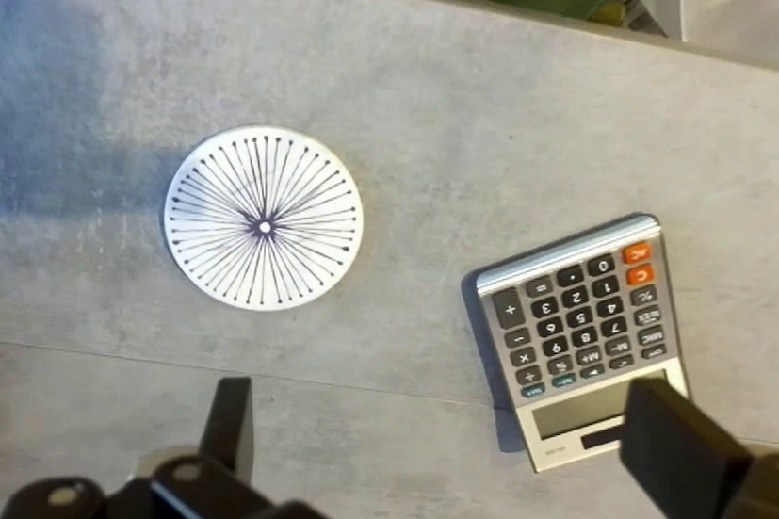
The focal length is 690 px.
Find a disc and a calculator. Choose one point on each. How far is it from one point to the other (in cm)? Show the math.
Disc: at (264, 205), depth ≈ 35.9 cm
Calculator: at (574, 298), depth ≈ 38.5 cm
Offset across the image ≈ 17.7 cm
Depth offset = 38.5 − 35.9 = 2.6 cm
Total distance = √(offset across the image² + depth offset²) = √(17.7² + 2.6²) = 17.9 cm
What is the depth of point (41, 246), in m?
0.373
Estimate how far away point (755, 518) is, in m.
0.095
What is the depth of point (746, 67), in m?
0.335
